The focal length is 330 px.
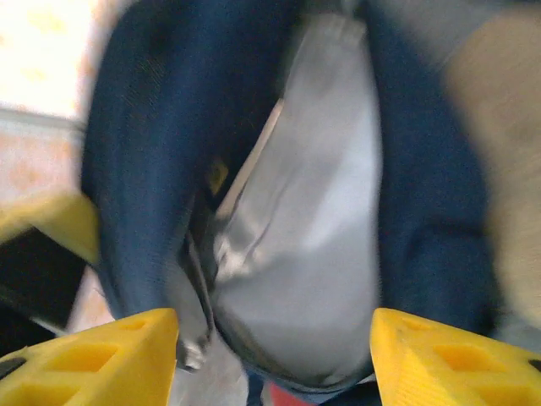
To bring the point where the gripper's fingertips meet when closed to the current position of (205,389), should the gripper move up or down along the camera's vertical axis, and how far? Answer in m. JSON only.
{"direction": "down", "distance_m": 0.212}

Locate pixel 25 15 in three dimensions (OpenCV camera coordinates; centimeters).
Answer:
(-34.9, -25.9, 46.2)

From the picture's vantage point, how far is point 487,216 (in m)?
0.166

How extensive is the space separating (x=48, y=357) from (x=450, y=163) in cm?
17.8

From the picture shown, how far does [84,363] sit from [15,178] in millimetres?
760

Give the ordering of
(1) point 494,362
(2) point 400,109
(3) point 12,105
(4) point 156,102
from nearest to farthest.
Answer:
(1) point 494,362
(4) point 156,102
(2) point 400,109
(3) point 12,105

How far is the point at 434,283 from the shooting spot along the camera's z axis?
0.164m

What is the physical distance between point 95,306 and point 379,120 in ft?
2.371

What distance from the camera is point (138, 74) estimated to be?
155 mm

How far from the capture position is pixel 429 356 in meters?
0.066

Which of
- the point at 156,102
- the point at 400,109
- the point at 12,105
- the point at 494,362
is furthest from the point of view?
the point at 12,105

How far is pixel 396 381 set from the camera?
0.077 meters

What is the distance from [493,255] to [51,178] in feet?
2.616

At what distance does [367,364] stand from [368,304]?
3.5 centimetres

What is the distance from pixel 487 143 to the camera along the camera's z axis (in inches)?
6.53

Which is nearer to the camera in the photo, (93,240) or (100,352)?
(100,352)

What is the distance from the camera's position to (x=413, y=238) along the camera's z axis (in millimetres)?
169

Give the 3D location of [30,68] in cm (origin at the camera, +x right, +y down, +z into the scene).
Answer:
(-42.2, -22.8, 56.8)

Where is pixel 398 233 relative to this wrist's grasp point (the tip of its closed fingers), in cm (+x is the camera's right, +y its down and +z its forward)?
(6.5, -1.8, 7.9)

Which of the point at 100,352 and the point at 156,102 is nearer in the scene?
the point at 100,352

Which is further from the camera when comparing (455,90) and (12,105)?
(12,105)

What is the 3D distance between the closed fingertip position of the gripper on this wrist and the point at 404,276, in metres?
0.102

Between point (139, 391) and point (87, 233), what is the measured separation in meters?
0.122

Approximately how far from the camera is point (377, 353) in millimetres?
89

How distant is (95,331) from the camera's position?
7.5 centimetres

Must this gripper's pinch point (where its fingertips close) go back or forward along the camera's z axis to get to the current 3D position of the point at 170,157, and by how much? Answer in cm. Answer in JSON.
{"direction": "forward", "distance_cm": 6.0}

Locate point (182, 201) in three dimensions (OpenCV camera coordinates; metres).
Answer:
(-0.043, 0.001, 0.154)
